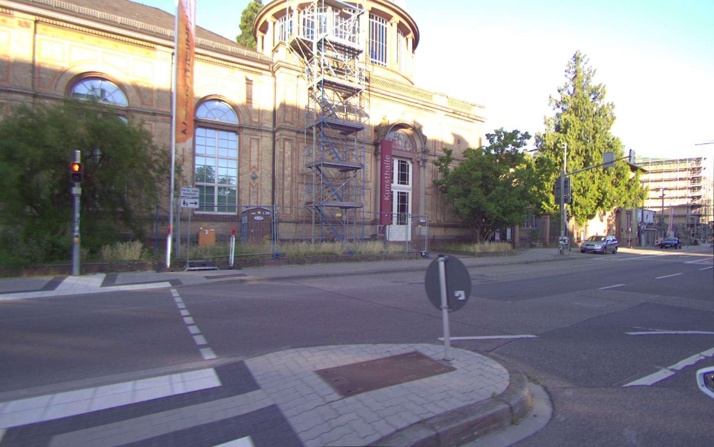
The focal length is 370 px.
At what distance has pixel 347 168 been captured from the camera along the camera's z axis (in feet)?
70.5

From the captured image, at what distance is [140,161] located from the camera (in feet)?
41.6

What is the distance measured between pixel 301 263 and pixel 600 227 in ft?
139

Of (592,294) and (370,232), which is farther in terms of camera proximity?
(370,232)

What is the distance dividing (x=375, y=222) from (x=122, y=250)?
13.4m

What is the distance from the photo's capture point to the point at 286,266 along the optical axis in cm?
1319

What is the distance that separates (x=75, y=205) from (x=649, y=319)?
1641cm

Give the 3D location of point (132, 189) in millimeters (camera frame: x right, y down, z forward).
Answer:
(-7887, -1223, 12693)

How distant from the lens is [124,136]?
12063 mm

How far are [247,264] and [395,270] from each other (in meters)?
5.53

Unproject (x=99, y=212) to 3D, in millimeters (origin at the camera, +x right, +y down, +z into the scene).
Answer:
(-9142, -477, 12865)

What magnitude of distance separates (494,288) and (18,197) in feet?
45.8

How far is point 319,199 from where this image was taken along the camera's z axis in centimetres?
1807

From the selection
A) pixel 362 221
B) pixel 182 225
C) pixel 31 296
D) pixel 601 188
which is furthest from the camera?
pixel 601 188

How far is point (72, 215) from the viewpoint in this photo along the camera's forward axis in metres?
11.6

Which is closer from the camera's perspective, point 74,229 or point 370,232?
point 74,229

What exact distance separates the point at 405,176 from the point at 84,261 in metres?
18.5

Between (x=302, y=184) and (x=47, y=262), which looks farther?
(x=302, y=184)

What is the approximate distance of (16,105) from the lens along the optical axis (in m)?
10.8

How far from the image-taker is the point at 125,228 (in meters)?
16.4

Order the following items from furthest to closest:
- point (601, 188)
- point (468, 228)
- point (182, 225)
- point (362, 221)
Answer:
point (601, 188) > point (468, 228) > point (362, 221) > point (182, 225)

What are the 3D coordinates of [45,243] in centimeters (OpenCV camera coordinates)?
(-951, 49, 1108)

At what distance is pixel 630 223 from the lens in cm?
5161
